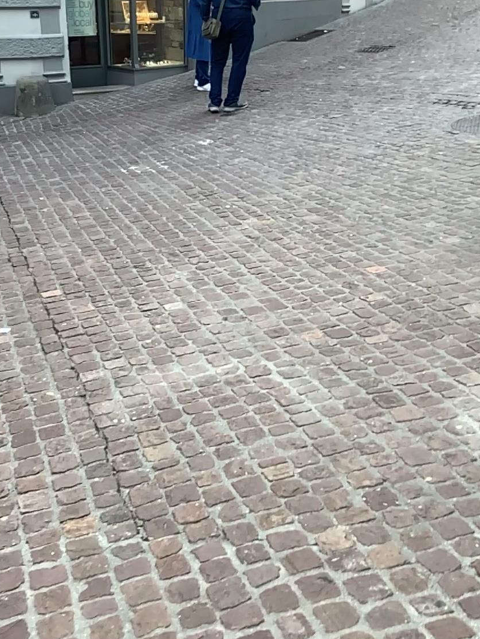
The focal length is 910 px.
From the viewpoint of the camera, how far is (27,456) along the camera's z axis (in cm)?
305

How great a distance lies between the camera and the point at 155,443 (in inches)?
120

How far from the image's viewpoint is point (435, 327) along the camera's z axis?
3743 mm

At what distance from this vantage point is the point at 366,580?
2.26 m

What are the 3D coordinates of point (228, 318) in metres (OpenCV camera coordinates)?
(-0.05, 0.00, 4.04)

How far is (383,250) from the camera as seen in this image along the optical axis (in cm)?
476

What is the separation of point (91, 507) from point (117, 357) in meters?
1.12

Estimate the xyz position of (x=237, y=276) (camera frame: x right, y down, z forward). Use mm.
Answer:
(-14, -217, 4573)

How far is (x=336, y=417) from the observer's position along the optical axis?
10.2 ft

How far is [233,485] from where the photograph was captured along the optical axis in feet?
9.02

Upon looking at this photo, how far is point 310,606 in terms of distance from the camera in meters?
2.19

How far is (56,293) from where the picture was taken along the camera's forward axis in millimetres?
4590

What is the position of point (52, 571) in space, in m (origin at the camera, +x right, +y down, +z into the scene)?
(-0.50, 0.68, 2.42)
